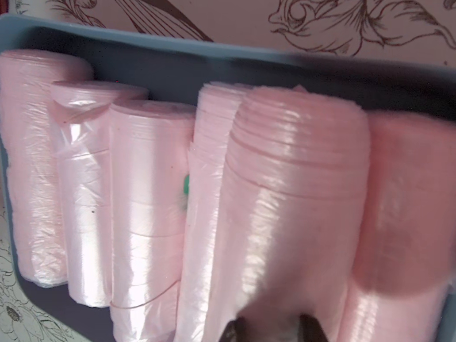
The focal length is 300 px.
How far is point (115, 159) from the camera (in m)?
0.149
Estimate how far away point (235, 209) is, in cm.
9.3
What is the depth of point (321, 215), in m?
0.087
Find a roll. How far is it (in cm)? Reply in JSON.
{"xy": [29, 68], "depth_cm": 16.2}
